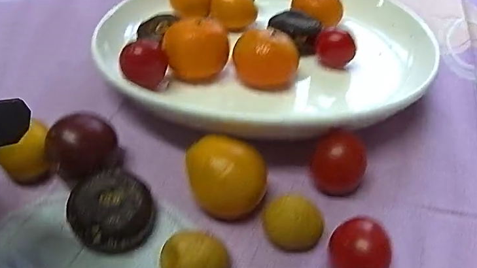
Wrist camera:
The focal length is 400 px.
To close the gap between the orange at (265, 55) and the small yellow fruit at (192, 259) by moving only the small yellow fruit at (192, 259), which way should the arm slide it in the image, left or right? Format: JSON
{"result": "right"}

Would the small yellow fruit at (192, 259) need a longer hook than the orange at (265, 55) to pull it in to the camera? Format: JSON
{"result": "no"}

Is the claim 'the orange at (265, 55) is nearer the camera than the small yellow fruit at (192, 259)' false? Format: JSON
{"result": "yes"}

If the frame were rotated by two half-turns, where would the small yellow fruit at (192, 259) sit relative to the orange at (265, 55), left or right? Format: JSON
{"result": "left"}

